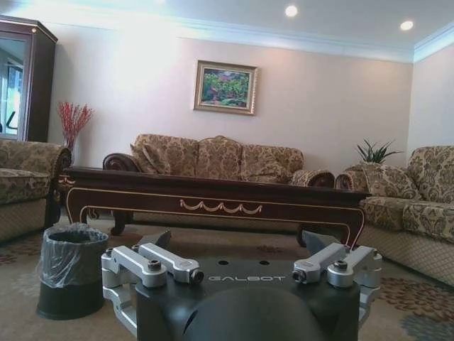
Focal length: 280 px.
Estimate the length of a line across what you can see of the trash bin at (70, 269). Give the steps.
True span ≈ 35.3 cm
Opposite edges: (67, 319), (74, 223)
Span in the image = √((74 − 67)² + (319 − 223)²) = 96 px
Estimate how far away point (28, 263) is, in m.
1.414
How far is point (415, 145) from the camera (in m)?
3.579
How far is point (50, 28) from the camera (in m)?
3.413
